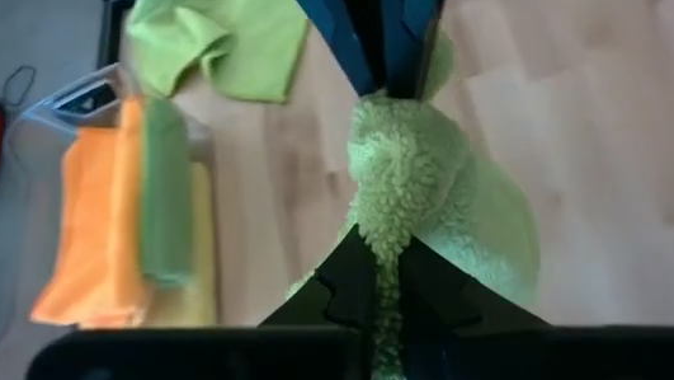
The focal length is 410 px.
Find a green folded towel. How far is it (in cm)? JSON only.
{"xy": [165, 192], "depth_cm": 33.9}
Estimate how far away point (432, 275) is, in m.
0.076
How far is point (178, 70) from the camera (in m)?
0.461
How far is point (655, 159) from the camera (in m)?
0.259
